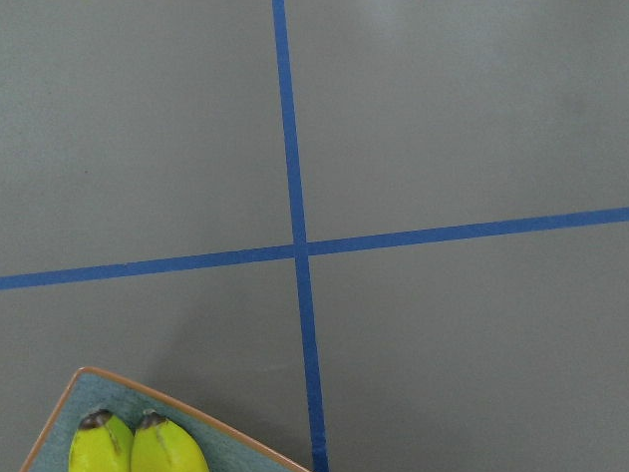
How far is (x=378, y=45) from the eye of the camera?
0.375 m

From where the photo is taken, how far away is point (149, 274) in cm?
34.8

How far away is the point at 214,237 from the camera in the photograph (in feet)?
1.150

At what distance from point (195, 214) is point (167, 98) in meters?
0.102

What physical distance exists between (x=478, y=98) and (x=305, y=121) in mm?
136

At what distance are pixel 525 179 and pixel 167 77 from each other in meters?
0.294

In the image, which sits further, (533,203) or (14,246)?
(14,246)

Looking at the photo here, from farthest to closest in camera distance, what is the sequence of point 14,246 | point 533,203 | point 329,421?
point 14,246 > point 533,203 > point 329,421

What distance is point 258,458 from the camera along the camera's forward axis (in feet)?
0.853

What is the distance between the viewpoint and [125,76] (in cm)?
38.6

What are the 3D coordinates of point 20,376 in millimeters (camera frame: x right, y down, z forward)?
(-216, 103, 339)

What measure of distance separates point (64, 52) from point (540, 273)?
42.3cm

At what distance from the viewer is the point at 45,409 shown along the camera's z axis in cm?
33.2

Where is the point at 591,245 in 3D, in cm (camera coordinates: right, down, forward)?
(19.8, 0.7, 32.9)

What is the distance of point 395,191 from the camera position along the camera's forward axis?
348mm

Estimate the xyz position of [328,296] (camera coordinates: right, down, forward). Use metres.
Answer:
(0.010, 0.044, 0.335)

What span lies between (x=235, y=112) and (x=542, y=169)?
0.786ft

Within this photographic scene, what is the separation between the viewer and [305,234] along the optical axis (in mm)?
346

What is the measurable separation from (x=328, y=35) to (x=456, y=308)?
0.787ft

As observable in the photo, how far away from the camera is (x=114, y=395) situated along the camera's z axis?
0.889 ft

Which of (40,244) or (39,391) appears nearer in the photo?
(39,391)

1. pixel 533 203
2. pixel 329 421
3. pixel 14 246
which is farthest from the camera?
pixel 14 246

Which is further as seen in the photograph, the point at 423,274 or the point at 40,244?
the point at 40,244
